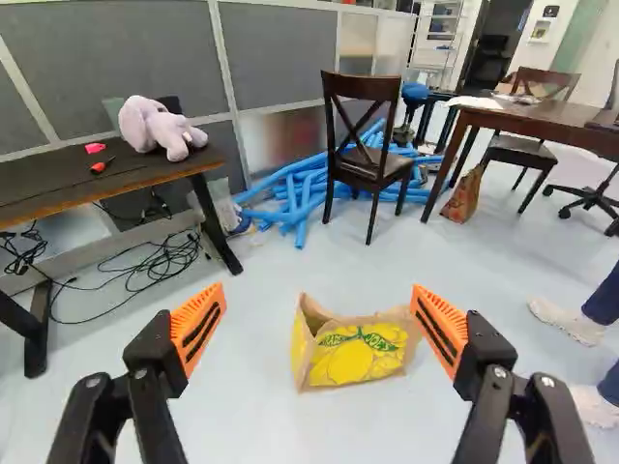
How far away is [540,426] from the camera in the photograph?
9.3cm

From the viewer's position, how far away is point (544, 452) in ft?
0.26

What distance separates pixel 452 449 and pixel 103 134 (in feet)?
6.34

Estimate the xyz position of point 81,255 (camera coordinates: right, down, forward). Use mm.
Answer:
(-1366, 86, 1306)

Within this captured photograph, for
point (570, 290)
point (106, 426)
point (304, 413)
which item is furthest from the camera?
point (570, 290)

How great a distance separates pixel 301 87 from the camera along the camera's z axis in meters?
1.65

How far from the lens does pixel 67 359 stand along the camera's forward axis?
0.94 m

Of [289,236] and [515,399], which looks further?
[289,236]

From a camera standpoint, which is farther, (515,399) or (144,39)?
(144,39)

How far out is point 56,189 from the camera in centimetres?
72.1

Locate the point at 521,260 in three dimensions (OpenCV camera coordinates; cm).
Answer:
(126.5, 12.3, 142.1)

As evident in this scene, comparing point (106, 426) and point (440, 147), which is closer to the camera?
point (106, 426)

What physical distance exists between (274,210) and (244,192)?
25.2 cm

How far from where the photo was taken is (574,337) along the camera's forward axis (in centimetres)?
103.2

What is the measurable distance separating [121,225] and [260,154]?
98.7 cm

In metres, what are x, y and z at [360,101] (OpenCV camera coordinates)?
(0.350, -1.166, 1.933)

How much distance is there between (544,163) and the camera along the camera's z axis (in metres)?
1.59

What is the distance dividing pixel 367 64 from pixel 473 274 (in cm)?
180.5

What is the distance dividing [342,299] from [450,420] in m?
0.62

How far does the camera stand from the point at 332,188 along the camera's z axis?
150.9 centimetres

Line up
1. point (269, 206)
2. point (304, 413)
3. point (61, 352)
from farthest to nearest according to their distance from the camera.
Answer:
1. point (269, 206)
2. point (61, 352)
3. point (304, 413)

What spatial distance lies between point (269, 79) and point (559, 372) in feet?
7.06

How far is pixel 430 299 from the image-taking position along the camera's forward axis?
153 mm
